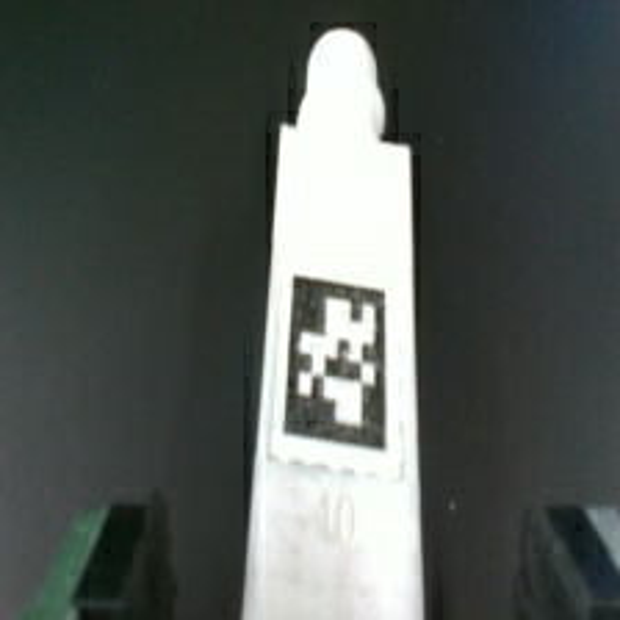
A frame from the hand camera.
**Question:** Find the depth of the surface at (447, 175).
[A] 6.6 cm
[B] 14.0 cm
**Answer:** [B] 14.0 cm

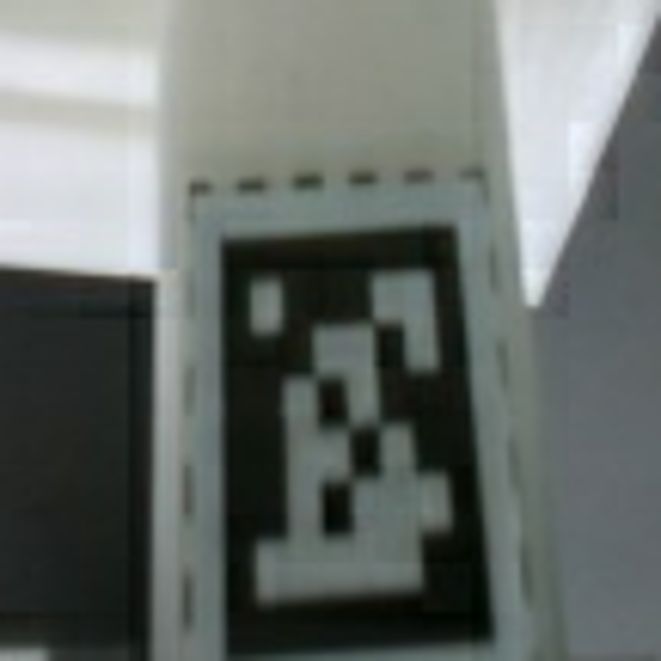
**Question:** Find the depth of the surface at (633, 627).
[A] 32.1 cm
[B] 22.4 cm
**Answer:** [A] 32.1 cm

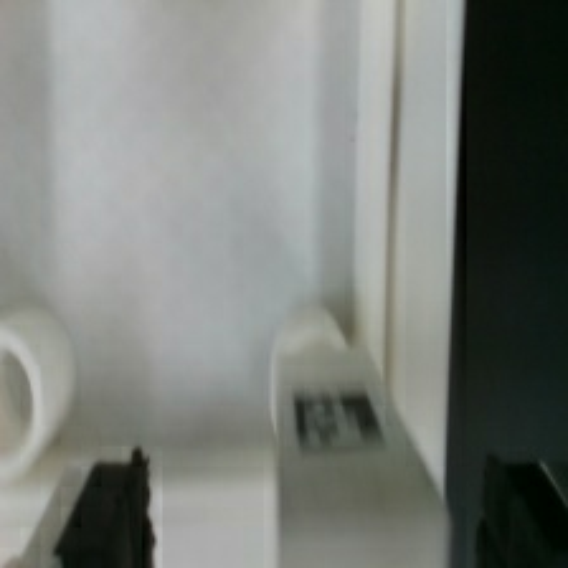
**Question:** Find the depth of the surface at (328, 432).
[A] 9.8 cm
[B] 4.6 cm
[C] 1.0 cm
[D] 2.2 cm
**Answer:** [A] 9.8 cm

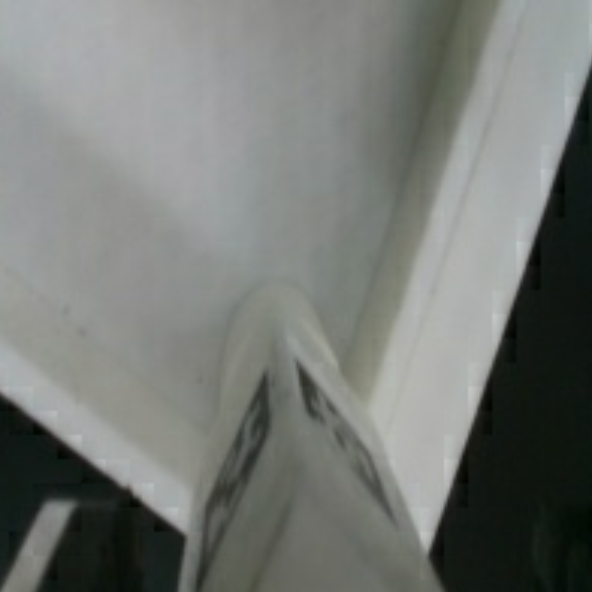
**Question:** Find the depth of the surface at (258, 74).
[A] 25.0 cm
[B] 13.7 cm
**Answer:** [B] 13.7 cm

